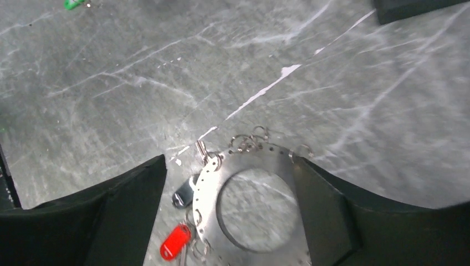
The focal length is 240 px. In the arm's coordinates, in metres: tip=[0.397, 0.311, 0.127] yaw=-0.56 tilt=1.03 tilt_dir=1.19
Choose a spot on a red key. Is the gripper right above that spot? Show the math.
Red key: at (175, 242)
Going straight down, the gripper lands at: (265, 163)
Offset right in the image ~ -0.105 m
Offset up in the image ~ -0.090 m
Image right, in the arm's axes = (cos(yaw), sin(yaw)) = (cos(-0.56), sin(-0.56)) = (0.847, -0.531)
Image up, in the arm's axes = (-sin(yaw), cos(yaw)) = (0.531, 0.847)
Move = offset right * image right + offset up * image up = -0.105 * (0.847, -0.531) + (-0.090) * (0.531, 0.847) = (-0.137, -0.020) m
New position = tip + move = (0.397, 0.311) + (-0.137, -0.020) = (0.260, 0.291) m
Distance to move = sqrt((-0.137)**2 + (-0.020)**2) = 0.138 m
Lined up (within 0.02 m)? 0.138 >= 0.02, so no
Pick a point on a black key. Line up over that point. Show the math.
Black key: at (183, 192)
Going straight down, the gripper lands at: (265, 163)
Offset right in the image ~ -0.098 m
Offset up in the image ~ -0.033 m
Image right, in the arm's axes = (cos(yaw), sin(yaw)) = (cos(-0.56), sin(-0.56)) = (0.847, -0.531)
Image up, in the arm's axes = (-sin(yaw), cos(yaw)) = (0.531, 0.847)
Move = offset right * image right + offset up * image up = -0.098 * (0.847, -0.531) + (-0.033) * (0.531, 0.847) = (-0.101, 0.024) m
New position = tip + move = (0.397, 0.311) + (-0.101, 0.024) = (0.296, 0.335) m
Distance to move = sqrt((-0.101)**2 + 0.024**2) = 0.104 m
Lined up to begin with (within 0.02 m)? 0.104 >= 0.02, so no
